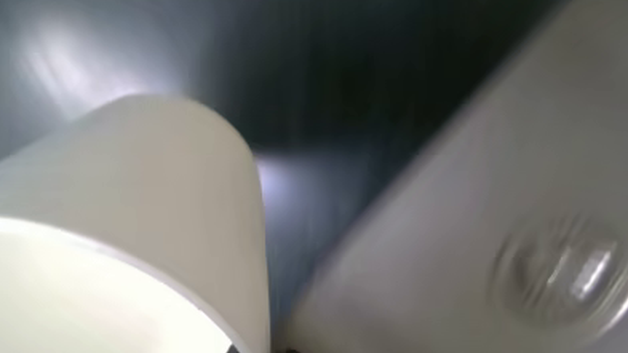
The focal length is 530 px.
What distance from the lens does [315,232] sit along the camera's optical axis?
24.2cm

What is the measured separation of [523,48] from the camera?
217 millimetres

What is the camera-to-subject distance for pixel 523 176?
0.234 meters

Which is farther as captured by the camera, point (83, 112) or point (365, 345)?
point (365, 345)

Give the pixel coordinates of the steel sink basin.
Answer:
[553, 267]

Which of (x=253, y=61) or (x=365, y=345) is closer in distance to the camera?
(x=253, y=61)

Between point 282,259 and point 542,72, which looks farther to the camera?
point 282,259

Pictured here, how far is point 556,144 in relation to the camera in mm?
229

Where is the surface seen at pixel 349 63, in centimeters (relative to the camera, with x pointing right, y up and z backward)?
(1.4, 4.6, -21.8)

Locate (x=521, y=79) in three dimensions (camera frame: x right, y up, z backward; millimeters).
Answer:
(83, 39, -221)

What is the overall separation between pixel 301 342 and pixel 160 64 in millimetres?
149

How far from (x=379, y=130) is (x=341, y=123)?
16mm

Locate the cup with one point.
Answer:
(66,275)

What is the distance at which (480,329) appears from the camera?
258 mm

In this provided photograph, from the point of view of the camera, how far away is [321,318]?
0.841ft

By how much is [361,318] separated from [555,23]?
0.153 m

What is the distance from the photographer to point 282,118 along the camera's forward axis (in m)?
0.225

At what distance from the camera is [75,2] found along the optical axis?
0.692 feet
